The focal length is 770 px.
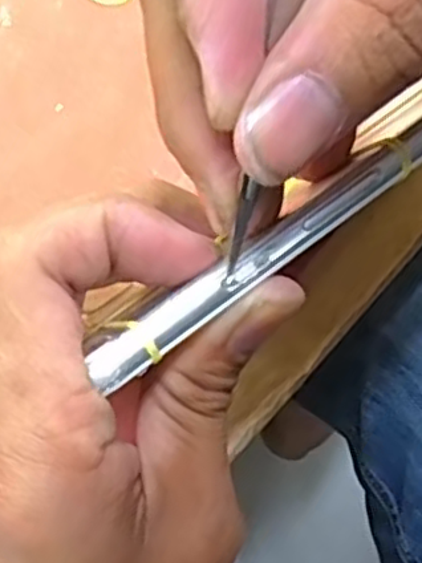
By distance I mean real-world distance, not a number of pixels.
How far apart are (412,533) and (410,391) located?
3.59 inches

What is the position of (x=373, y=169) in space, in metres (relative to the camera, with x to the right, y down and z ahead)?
(0.033, -0.022, 0.168)

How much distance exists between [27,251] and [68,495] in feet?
0.149

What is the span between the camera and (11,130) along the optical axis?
0.290 m

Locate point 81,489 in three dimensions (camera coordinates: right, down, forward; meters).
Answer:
(-0.024, 0.038, 0.138)

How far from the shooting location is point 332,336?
0.285m

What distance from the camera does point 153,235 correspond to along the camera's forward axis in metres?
0.153

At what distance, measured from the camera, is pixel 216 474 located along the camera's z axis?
163 mm

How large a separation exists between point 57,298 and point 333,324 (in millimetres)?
163

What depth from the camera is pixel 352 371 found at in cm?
45.9

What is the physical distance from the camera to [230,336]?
0.159m

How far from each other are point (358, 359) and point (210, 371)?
0.996ft

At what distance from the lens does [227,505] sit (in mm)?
163

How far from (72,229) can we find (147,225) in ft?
0.049

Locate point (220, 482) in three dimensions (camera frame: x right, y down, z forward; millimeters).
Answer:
(2, 43, 164)

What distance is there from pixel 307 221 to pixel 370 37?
4.2 centimetres

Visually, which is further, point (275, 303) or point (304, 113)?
point (275, 303)

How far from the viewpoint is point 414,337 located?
17.17 inches

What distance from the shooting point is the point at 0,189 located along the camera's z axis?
0.921ft
